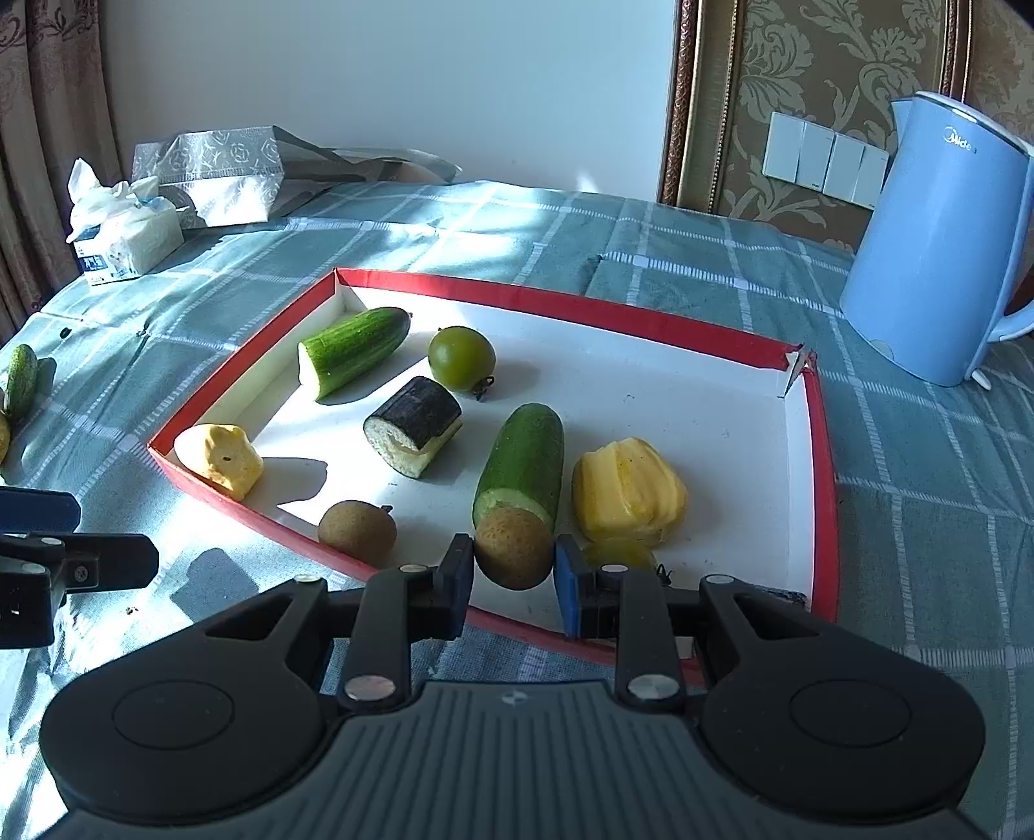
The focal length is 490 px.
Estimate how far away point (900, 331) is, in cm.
29.5
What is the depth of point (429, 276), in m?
0.300
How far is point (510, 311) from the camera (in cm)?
29.4
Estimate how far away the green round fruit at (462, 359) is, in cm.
26.3
